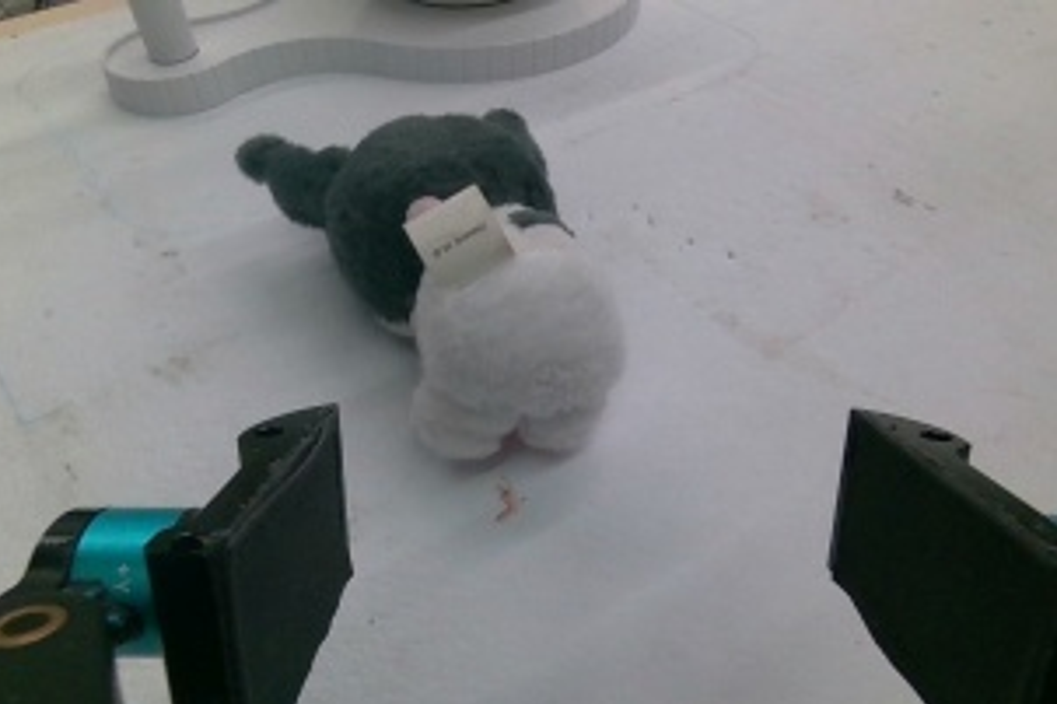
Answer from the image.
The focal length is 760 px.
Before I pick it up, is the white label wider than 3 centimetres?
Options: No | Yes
No

